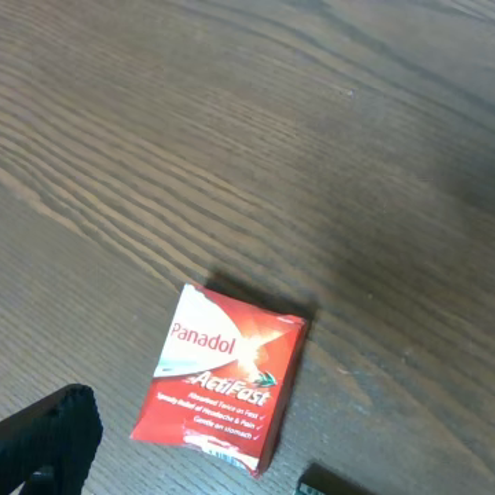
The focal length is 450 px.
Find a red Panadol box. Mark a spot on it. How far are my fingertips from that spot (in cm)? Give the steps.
Where the fingertips would meet: at (294, 406), depth ≈ 9.5 cm
Red Panadol box: at (217, 396), depth ≈ 22.7 cm
Ahead = object depth - fingertip depth = 22.7 - 9.5 = 13.2 cm
Right of the fingertips ≈ -4.1 cm
Down from the fingertips ≈ 4.2 cm
Total distance = sqrt(ahead^2 + right^2 + down^2) = sqrt(13.2^2 + (-4.1)^2 + 4.2^2) = 14.4 cm
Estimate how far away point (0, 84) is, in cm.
34.9
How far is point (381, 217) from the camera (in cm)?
29.0
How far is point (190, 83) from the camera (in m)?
0.336
